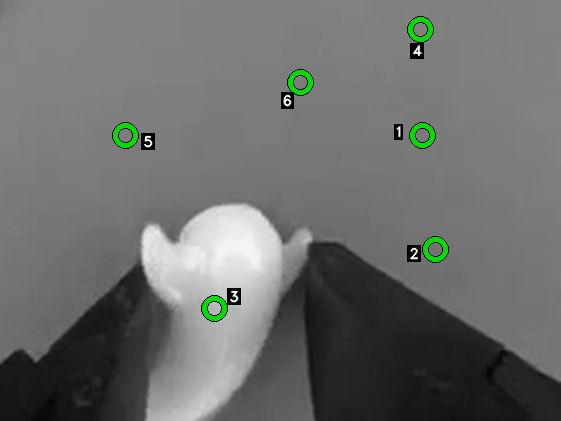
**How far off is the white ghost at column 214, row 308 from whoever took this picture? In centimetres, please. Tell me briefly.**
Around 10.0 centimetres.

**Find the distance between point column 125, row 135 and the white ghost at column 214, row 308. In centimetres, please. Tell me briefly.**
Roughly 2.6 centimetres.

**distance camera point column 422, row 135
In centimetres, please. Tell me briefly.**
11.5 centimetres, roughly.

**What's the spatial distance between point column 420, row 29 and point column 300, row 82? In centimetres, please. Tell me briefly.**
About 1.8 centimetres apart.

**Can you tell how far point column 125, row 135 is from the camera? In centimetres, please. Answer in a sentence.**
The depth is 10.8 centimetres.

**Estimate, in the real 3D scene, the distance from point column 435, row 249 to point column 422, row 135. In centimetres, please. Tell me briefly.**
About 1.5 centimetres.

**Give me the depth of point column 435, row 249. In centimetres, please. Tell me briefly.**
Roughly 11.4 centimetres.

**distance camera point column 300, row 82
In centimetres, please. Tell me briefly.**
Approximately 11.2 centimetres.

